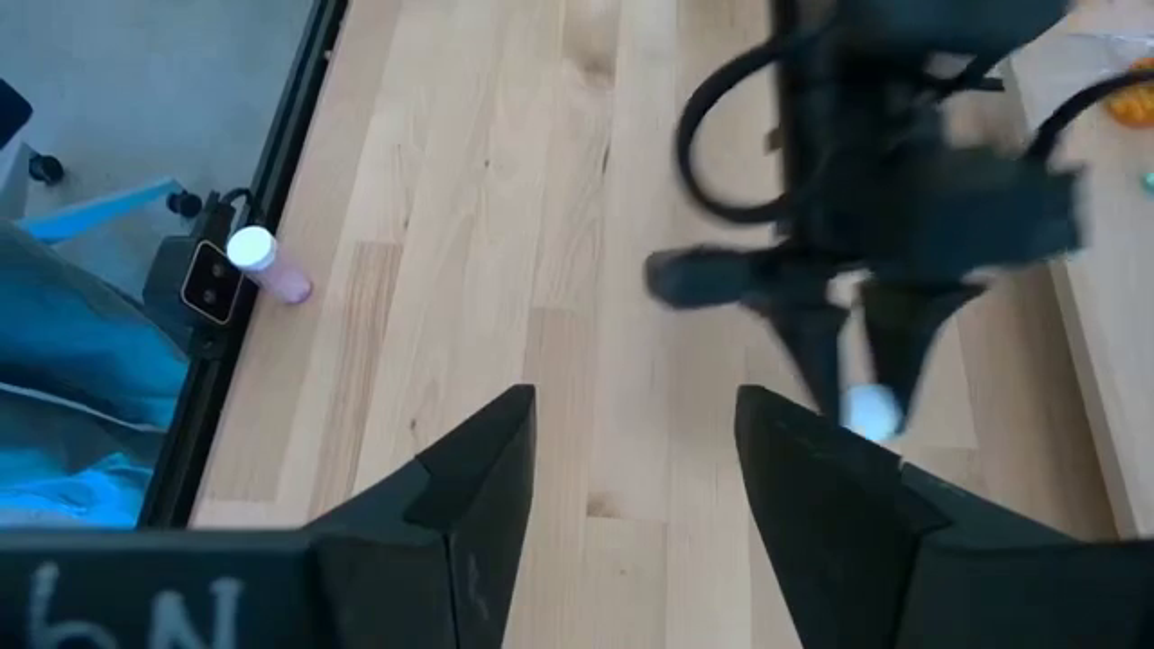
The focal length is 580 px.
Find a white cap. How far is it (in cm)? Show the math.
Pixel: (249, 244)
Endpoints: (228, 248), (276, 248)
Span in the image = 276 − 228 = 48 px
Actual span ≈ 2.8 cm
Distance from the camera = focal length × actual span ÷ span in the image = 580 × 2.8 ÷ 48 = 33.8 cm
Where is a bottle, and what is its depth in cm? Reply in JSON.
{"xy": [278, 276], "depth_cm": 36.0}
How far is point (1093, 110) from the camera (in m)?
0.389
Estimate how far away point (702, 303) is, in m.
0.231
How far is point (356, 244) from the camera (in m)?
0.411
